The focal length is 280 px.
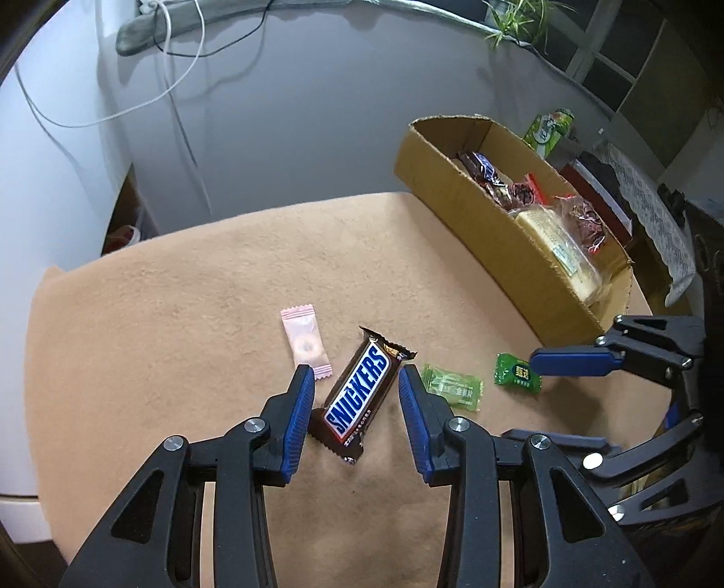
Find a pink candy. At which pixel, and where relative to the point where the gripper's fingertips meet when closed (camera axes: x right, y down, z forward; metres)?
[305, 343], offset (-0.032, -0.008, 0.039)

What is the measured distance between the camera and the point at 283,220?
21.4 centimetres

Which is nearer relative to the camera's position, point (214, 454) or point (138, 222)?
point (214, 454)

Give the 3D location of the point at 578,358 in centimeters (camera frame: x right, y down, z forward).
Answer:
(12.6, 3.3, 11.8)

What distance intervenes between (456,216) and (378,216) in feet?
0.225

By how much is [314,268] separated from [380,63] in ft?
1.687

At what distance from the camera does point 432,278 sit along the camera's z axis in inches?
8.38

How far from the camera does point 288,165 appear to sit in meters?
0.598

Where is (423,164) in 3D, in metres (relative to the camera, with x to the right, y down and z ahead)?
(0.058, -0.119, 0.217)

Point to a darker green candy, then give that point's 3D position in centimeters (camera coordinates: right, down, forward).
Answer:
[517,372], at (12.3, 5.6, 18.3)

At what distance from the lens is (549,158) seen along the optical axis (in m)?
0.630

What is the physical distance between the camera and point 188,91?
0.337 m

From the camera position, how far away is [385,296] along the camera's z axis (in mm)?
198

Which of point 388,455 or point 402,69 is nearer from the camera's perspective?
point 388,455

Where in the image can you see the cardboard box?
[475, 212]

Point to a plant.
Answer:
(516, 20)

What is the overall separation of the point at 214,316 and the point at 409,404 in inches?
5.49

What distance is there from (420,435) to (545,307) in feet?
0.556

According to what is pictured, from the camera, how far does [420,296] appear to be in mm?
204

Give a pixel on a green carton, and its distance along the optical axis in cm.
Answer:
(549, 131), 57.7 cm

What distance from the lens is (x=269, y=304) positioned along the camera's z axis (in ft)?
0.592

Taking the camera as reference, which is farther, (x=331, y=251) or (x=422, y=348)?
(x=331, y=251)
